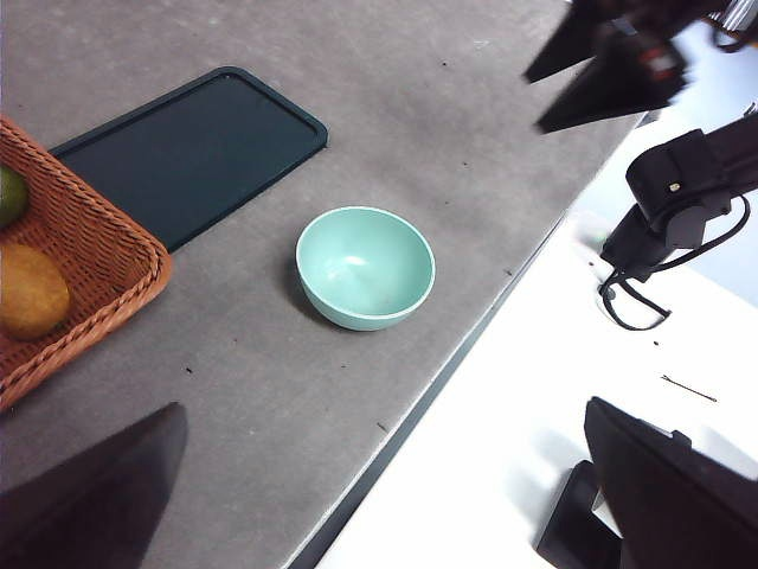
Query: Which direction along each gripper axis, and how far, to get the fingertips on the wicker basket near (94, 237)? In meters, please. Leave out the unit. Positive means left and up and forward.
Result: 0.235, -0.044, 0.311
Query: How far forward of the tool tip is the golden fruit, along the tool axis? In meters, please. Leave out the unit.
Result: 0.246
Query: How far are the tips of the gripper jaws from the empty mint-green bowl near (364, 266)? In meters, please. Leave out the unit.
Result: 0.398
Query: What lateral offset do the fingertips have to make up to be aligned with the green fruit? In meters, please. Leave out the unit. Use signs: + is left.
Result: 0.298
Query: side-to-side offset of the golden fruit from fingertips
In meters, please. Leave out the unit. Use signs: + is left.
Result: 0.250
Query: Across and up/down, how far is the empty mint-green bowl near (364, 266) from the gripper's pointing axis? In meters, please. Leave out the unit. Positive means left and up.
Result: 0.024, -0.093
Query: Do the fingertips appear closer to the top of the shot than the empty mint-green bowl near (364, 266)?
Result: no
